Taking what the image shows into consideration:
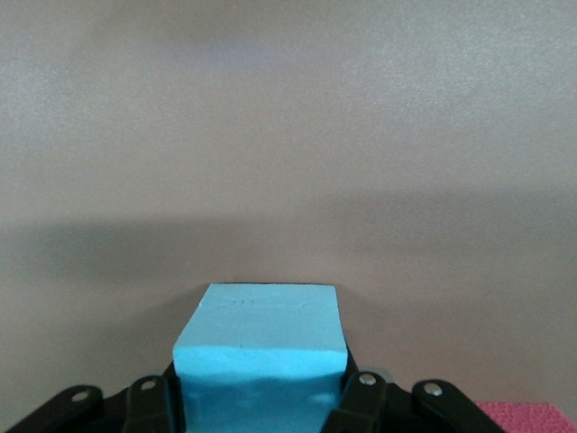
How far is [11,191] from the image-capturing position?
0.569 feet

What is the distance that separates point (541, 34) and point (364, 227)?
0.380 feet

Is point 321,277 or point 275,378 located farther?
point 321,277

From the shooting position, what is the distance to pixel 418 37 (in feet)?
0.510

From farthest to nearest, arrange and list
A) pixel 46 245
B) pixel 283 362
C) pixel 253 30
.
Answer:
1. pixel 46 245
2. pixel 253 30
3. pixel 283 362

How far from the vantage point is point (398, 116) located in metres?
0.162

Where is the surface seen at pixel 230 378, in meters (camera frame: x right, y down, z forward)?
(-0.020, 0.054, 0.116)

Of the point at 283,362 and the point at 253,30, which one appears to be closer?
the point at 283,362

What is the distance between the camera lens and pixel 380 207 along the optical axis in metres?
0.169

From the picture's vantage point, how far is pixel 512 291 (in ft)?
0.574

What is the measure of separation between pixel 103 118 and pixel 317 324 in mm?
137

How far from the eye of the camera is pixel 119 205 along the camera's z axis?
173 millimetres

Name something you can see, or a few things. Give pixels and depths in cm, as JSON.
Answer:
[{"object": "teal-blue block", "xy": [262, 357], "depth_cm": 11.5}]

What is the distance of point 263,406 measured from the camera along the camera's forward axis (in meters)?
0.118

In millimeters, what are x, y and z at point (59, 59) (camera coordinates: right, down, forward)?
(-108, -74, 161)

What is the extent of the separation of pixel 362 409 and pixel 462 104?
13.7cm

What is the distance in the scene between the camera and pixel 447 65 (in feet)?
0.516

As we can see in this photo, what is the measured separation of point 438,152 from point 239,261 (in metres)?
0.110
